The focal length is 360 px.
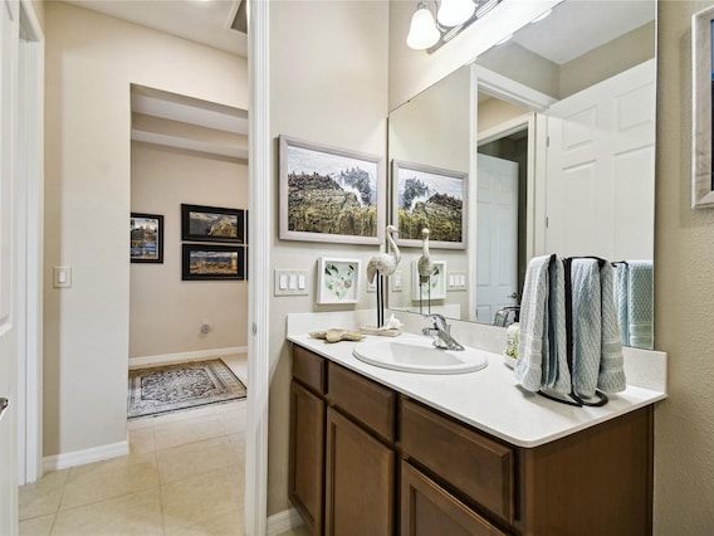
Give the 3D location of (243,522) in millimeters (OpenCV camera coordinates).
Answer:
(-538, 1211, 1749)

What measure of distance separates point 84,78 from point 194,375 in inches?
111

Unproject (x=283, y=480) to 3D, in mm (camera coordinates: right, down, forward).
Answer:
(-343, 997, 1725)

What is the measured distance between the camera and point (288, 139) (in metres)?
1.74

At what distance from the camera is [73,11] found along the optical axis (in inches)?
90.4

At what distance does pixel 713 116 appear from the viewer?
879mm

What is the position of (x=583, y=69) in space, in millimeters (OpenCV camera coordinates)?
(759, -660, 1190)

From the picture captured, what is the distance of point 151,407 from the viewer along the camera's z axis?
307 cm

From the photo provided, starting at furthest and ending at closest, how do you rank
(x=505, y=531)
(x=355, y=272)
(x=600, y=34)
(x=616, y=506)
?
(x=355, y=272), (x=600, y=34), (x=616, y=506), (x=505, y=531)

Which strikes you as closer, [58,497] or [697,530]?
[697,530]

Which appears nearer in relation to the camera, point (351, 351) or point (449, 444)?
point (449, 444)

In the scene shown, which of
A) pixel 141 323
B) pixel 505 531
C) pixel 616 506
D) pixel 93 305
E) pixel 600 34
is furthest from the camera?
pixel 141 323

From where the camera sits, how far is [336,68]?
6.22ft

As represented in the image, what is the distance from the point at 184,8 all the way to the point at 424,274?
2244mm

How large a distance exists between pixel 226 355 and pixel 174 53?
11.3 feet

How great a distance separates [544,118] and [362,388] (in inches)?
45.3

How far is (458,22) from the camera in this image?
61.8 inches

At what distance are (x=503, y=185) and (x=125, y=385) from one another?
2.56 m

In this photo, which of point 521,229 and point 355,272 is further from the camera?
point 355,272

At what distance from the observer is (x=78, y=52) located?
230 cm

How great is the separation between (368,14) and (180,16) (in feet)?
4.25

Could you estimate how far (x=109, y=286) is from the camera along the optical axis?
2377 millimetres

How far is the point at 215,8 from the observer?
2330 mm
